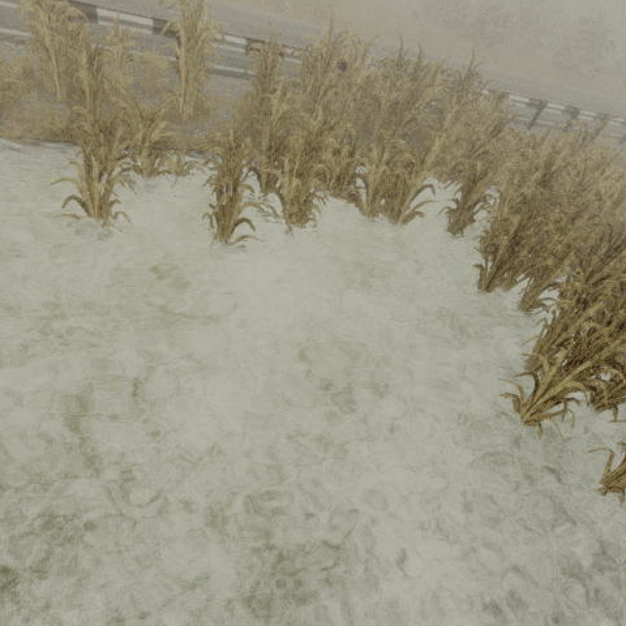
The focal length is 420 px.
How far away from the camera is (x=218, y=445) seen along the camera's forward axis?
4.34 m

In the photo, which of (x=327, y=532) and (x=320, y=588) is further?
(x=327, y=532)

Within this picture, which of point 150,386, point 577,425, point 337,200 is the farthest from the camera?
point 337,200

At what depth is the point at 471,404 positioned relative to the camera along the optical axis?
212 inches

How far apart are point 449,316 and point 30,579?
5.88 m

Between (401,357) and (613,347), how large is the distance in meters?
2.46

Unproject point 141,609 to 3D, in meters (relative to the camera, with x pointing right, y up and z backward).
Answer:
(-1.34, -2.31, -3.22)

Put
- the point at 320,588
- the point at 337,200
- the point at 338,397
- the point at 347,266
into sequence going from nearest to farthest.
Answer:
1. the point at 320,588
2. the point at 338,397
3. the point at 347,266
4. the point at 337,200

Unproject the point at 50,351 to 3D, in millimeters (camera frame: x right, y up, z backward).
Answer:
(-2885, -424, -4570)

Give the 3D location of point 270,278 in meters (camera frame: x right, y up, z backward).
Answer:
(-0.66, 0.53, -6.47)

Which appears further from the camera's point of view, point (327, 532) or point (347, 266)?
point (347, 266)

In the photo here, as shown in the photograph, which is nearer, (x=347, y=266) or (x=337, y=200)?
(x=347, y=266)

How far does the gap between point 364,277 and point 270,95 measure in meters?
3.56

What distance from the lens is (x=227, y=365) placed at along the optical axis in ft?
16.7

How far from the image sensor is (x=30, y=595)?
310cm

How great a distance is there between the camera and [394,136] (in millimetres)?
9278

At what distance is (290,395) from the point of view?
4.97 m

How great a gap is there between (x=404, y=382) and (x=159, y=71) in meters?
7.28

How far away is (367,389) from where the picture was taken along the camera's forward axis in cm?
525

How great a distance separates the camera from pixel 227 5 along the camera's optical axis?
14808 millimetres

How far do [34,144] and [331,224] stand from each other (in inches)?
194

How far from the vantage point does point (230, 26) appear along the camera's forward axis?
12.4m
